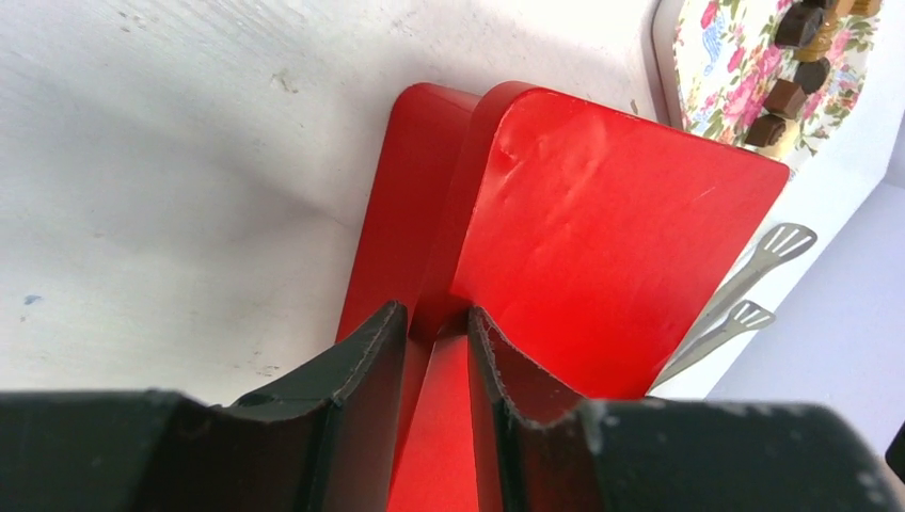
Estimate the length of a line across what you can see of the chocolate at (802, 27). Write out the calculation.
Real size ≈ 2.5 cm
Edge pixels: (781, 21), (816, 32)
Size in pixels = sqrt((816 - 781)^2 + (32 - 21)^2) = 37 px
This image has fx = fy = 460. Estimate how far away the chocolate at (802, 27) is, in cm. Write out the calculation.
Depth = focal length * real size / size in pixels = 460 * 2.5 / 37 = 31.1 cm
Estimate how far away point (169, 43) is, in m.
0.121
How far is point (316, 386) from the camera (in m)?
0.080
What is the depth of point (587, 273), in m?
0.172
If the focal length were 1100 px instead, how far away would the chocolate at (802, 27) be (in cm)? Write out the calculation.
Depth = focal length * real size / size in pixels = 1100 * 2.5 / 37 = 74.3 cm
